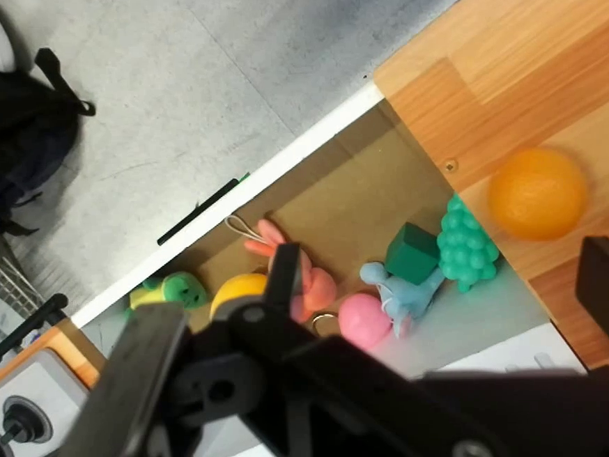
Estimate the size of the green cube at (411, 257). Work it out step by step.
True span: about 3.8 cm
Endpoints: (401, 278), (425, 231)
Span in the image = sqrt((425 - 401)^2 + (278 - 231)^2) = 53 px
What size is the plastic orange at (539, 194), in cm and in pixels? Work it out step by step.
True span: about 4.1 cm
Endpoints: (488, 194), (587, 194)
Span in the image = 587 - 488 = 99 px
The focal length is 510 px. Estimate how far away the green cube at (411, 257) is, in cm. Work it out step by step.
Depth = focal length * true span / span in the image = 510 * 3.8 / 53 = 36.6 cm
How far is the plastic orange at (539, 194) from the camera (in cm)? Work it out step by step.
Depth = focal length * true span / span in the image = 510 * 4.1 / 99 = 21.1 cm
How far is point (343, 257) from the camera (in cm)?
40.3
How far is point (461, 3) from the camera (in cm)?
22.5
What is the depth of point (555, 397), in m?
0.090
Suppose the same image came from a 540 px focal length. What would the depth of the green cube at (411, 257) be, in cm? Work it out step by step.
Depth = focal length * true span / span in the image = 540 * 3.8 / 53 = 38.7 cm
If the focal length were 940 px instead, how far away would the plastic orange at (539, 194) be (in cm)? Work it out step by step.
Depth = focal length * true span / span in the image = 940 * 4.1 / 99 = 38.9 cm
